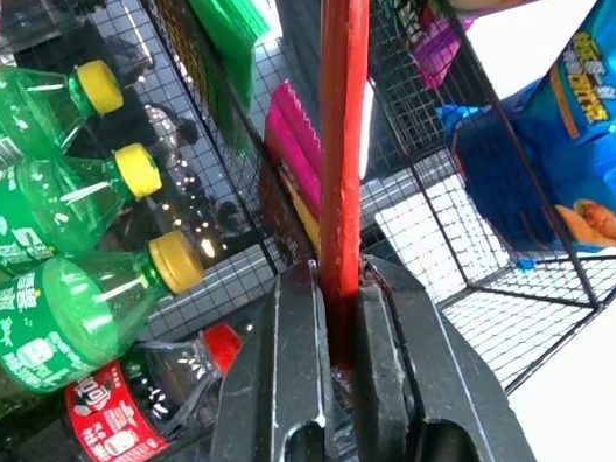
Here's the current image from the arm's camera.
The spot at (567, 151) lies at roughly 9.1 inches from the camera.
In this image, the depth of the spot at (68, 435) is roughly 8.7 inches.
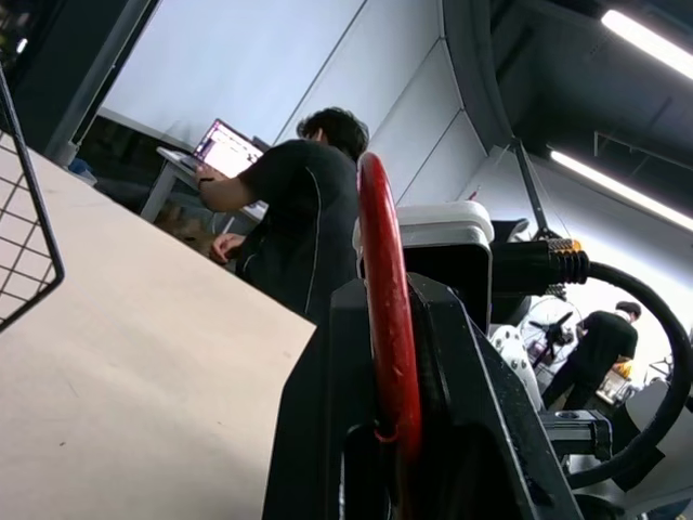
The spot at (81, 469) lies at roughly 7.9 inches from the camera.
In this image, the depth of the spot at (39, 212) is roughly 7.9 inches.
